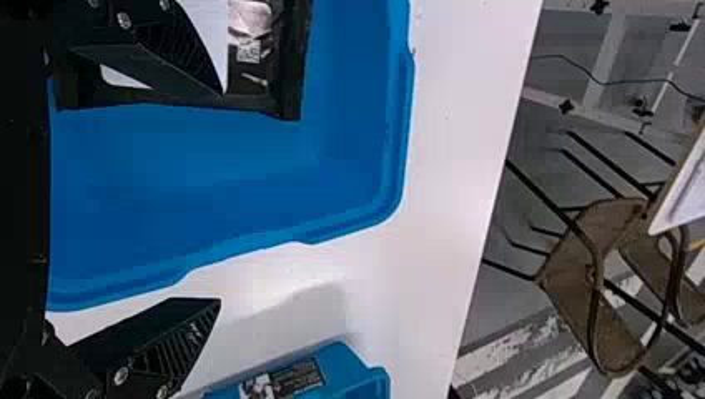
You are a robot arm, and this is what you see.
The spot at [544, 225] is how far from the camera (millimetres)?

Around 2011 millimetres.

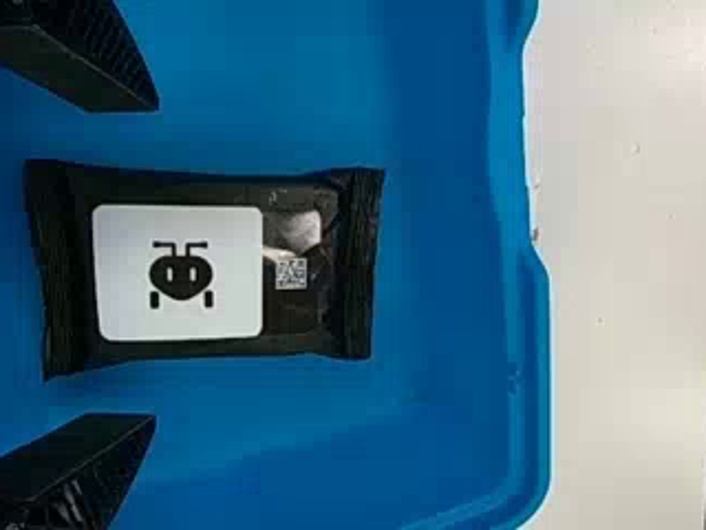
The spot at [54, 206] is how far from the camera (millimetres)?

Around 181 millimetres.

